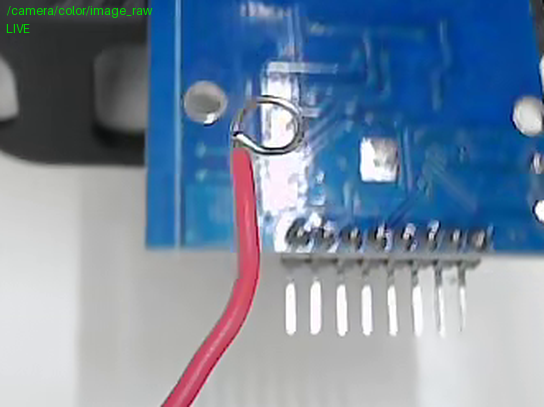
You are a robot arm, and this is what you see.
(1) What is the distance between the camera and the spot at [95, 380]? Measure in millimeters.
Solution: It's about 279 mm away.
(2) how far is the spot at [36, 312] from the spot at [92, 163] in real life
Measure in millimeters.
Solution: It comes to 43 mm.
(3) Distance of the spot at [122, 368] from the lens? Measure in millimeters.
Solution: 281 mm, roughly.
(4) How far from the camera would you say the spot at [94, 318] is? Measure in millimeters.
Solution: Its depth is about 286 mm.
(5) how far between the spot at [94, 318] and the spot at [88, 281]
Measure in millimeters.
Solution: That's roughly 10 mm.
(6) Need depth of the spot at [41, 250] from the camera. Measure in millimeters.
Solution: About 292 mm.
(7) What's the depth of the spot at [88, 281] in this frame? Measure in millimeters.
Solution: The camera is 290 mm from the spot at [88, 281].
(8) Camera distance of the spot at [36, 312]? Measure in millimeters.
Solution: Maybe 285 mm.
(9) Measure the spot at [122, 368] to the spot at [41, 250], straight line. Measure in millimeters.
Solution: About 38 mm apart.
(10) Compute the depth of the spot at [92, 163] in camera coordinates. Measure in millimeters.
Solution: The depth is 301 mm.
